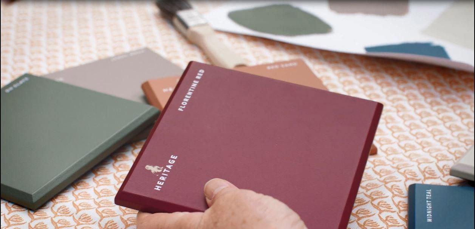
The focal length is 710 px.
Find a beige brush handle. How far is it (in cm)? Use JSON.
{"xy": [214, 47], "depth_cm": 61.2}
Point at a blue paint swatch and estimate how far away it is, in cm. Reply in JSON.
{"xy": [412, 49], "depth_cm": 60.5}
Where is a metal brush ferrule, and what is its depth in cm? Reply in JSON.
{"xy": [190, 18], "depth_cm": 64.9}
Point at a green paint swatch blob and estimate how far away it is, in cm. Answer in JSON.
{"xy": [280, 20], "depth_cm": 66.8}
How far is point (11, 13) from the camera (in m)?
0.687
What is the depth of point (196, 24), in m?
0.640
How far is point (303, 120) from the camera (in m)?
0.446
